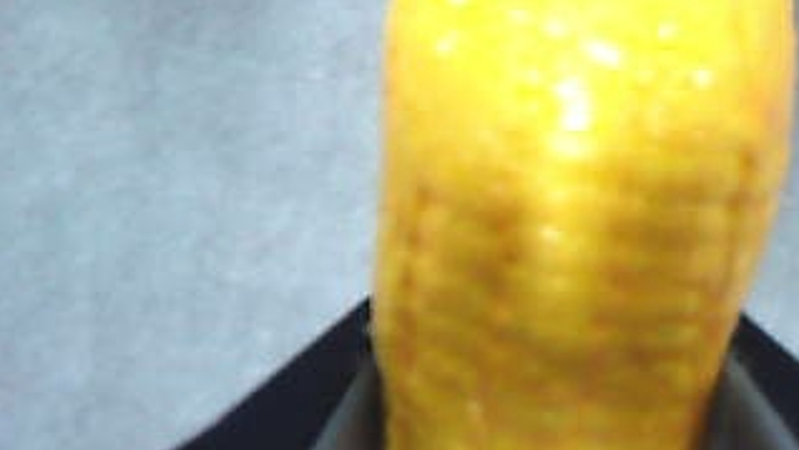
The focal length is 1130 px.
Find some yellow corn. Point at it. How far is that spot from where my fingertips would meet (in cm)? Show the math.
Where the fingertips would meet: at (566, 379), depth ≈ 12.3 cm
Yellow corn: at (591, 23), depth ≈ 9.6 cm
Ahead = object depth - fingertip depth = 9.6 - 12.3 = -2.7 cm
Right of the fingertips ≈ 0.2 cm
Down from the fingertips ≈ -3.7 cm
Straight-line distance = sqrt(ahead^2 + right^2 + down^2) = sqrt((-2.7)^2 + 0.2^2 + (-3.7)^2) = 4.6 cm
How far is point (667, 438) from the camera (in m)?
0.110
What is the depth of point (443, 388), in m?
0.108
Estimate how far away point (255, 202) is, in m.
0.289
